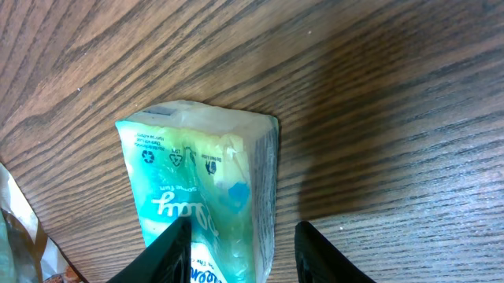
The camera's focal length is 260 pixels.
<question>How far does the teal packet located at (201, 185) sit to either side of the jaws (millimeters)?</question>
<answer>15 mm left</answer>
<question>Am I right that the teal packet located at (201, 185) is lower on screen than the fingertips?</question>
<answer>no</answer>
